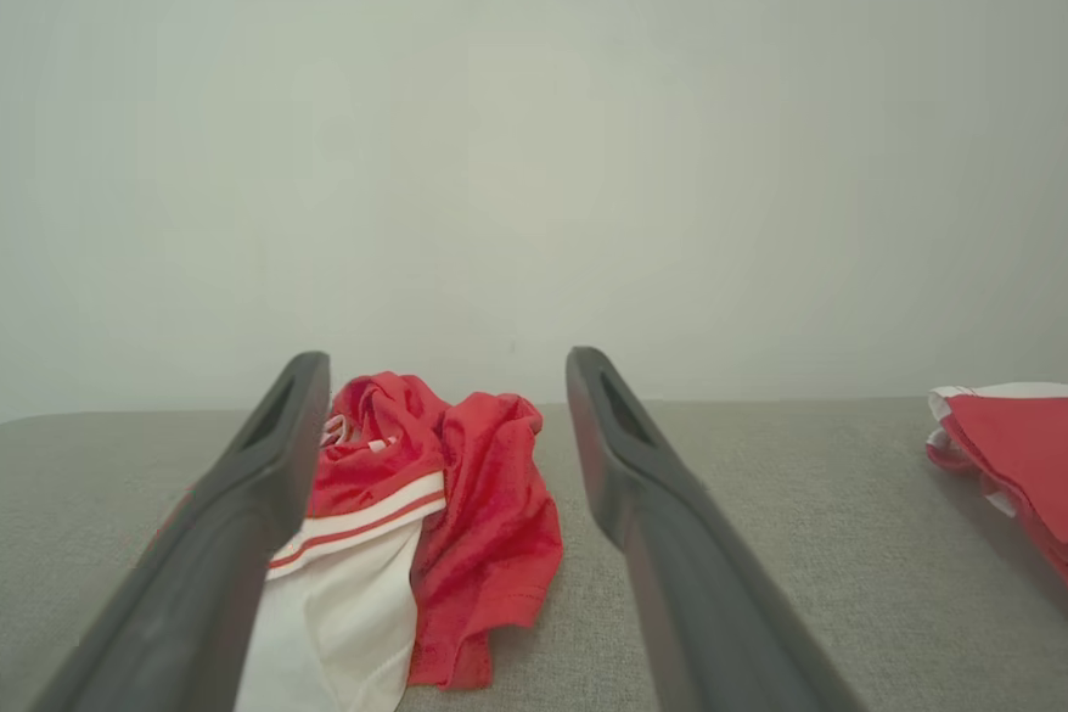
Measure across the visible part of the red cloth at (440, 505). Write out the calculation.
True size ≈ 12.9 cm
Edge pixels: (411, 684), (457, 405)
Apparent size = √((457 - 411)² + (684 - 405)²) = 283 px
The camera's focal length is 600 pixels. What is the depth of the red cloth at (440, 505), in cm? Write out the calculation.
Depth = focal length × true size / apparent size = 600 × 12.9 / 283 = 27.3 cm
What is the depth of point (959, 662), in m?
0.235
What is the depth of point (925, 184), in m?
0.524
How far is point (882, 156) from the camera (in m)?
0.525
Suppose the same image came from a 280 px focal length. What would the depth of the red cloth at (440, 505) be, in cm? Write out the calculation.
Depth = focal length × true size / apparent size = 280 × 12.9 / 283 = 12.8 cm
